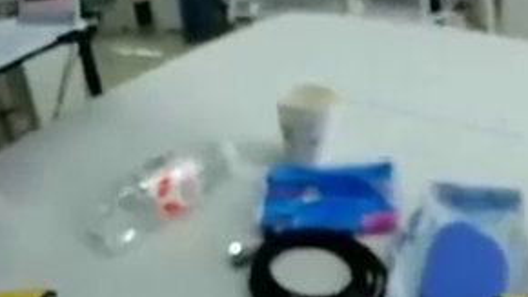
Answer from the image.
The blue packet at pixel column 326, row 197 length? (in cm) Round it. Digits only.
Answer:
13
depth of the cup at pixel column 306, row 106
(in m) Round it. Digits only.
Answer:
0.45
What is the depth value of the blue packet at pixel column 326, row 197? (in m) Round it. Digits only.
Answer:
0.38
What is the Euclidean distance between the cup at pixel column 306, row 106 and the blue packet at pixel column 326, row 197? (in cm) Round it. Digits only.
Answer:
12
